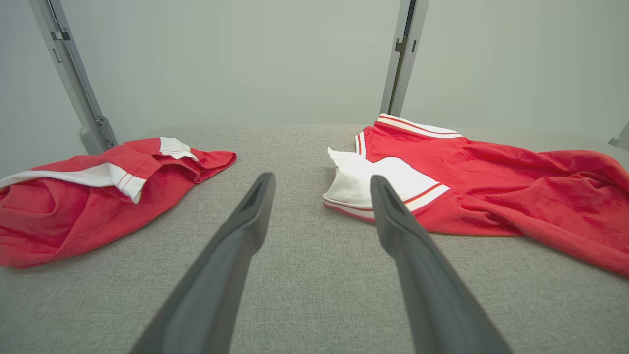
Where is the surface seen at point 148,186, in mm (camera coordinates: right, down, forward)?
(-175, 18, 247)

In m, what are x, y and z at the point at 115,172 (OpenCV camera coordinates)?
(-0.178, 0.002, 0.207)

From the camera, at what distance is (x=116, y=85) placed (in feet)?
2.460

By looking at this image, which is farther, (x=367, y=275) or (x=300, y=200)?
(x=300, y=200)

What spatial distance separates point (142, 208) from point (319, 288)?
19.4 cm

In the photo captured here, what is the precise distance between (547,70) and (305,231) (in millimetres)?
1093

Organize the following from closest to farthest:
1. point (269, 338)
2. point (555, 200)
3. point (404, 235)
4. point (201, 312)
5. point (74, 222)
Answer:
point (201, 312) → point (404, 235) → point (269, 338) → point (74, 222) → point (555, 200)

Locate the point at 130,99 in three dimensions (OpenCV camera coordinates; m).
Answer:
(-0.613, -0.235, 0.777)

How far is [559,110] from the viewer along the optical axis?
35.54 inches

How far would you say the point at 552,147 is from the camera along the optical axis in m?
0.450

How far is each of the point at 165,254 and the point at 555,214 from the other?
1.390 feet

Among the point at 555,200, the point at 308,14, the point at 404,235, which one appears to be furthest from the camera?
the point at 308,14

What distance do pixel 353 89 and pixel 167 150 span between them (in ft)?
2.198

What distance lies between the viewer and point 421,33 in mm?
734

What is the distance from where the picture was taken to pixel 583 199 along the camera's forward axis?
269 mm

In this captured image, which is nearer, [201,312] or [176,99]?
[201,312]

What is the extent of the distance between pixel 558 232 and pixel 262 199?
316mm

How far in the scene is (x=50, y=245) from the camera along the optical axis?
0.201 m

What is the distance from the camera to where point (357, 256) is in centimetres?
22.9

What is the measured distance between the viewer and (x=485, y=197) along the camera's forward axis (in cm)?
28.1

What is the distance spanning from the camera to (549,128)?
940 millimetres

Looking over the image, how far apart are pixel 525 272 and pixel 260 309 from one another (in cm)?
24.8

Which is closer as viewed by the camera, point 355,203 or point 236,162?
point 355,203
